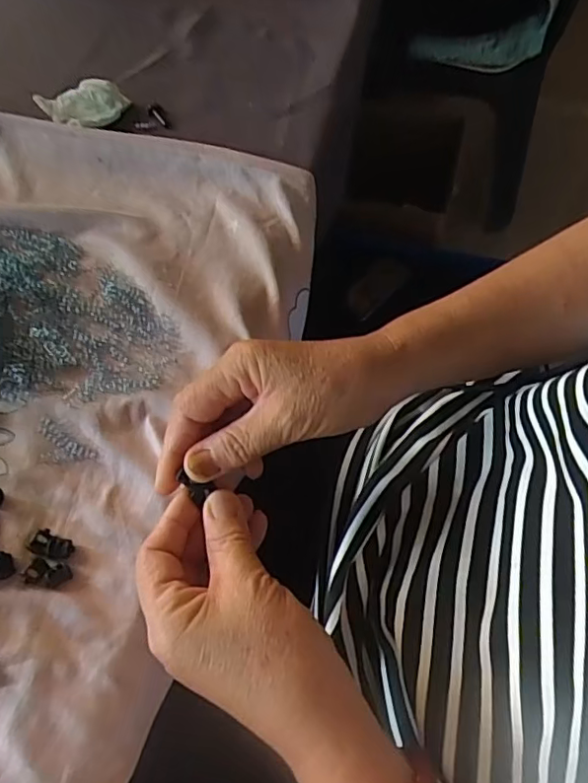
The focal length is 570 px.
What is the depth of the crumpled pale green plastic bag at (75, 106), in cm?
53.8
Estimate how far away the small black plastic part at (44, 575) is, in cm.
34.2
